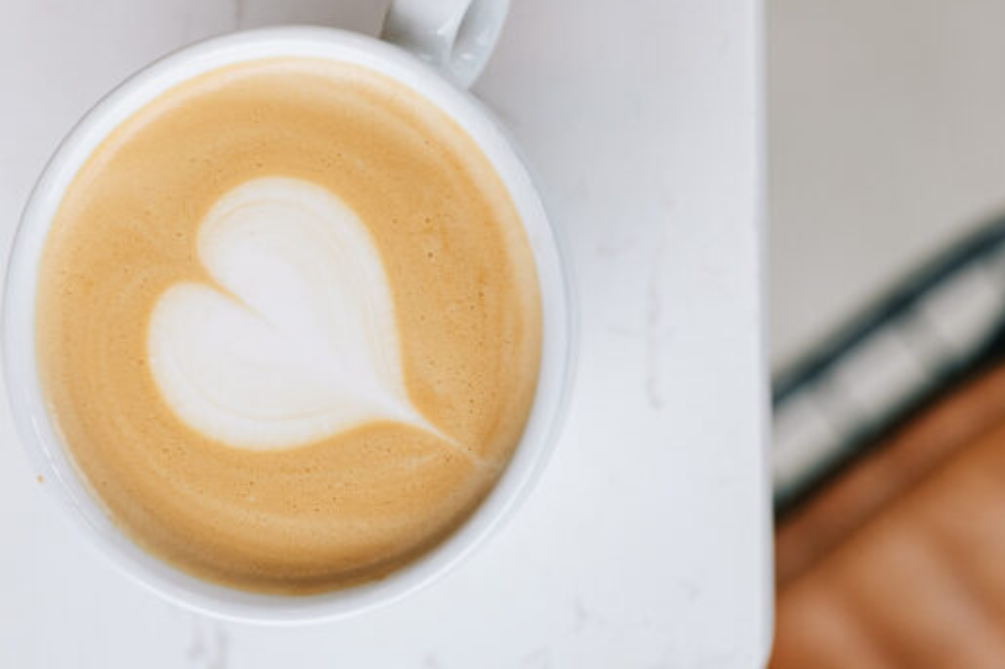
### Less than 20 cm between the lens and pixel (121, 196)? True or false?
false

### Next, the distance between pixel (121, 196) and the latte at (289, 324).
3.5 cm

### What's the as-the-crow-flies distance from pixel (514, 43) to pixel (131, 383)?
9.1 cm

